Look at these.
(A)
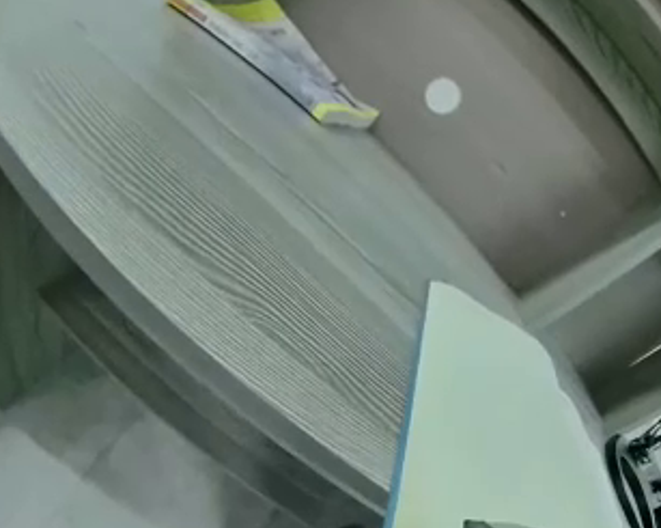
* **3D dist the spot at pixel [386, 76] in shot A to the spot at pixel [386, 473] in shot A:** 51.5 cm
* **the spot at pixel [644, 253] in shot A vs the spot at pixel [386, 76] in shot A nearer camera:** the spot at pixel [644, 253] in shot A
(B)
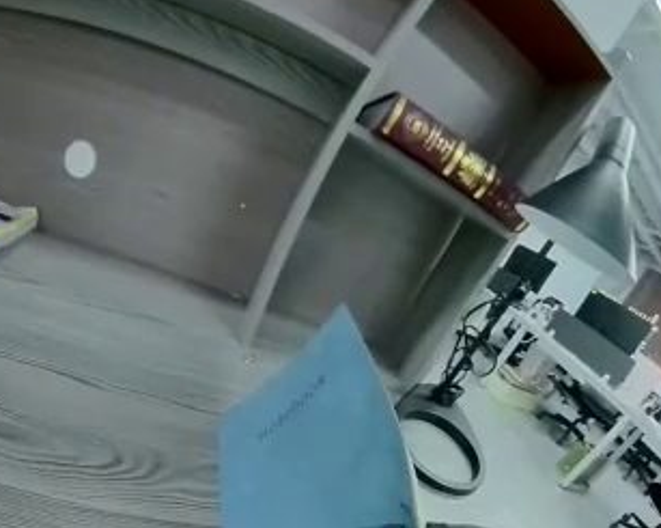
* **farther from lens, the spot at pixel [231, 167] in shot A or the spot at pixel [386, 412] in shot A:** the spot at pixel [231, 167] in shot A
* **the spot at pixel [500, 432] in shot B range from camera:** 195.2 cm
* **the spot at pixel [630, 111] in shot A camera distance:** 32.1 cm
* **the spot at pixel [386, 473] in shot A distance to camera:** 9.4 cm
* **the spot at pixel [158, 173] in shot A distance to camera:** 13.7 cm
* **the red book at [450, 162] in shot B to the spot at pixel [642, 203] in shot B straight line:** 436.3 cm
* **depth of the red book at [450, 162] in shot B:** 33.6 cm
